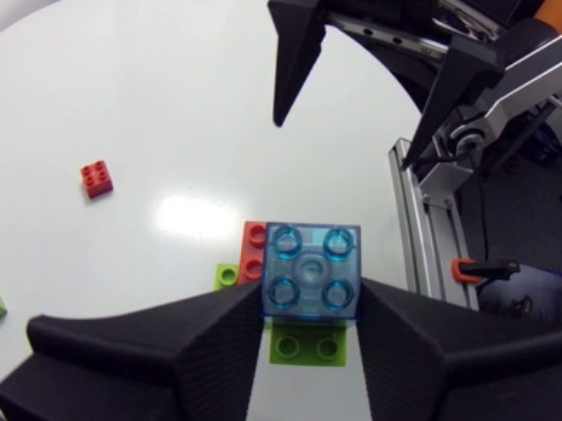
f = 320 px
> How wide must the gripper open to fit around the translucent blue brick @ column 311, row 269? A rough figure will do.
around 1 in
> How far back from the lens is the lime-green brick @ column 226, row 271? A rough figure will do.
around 6 in
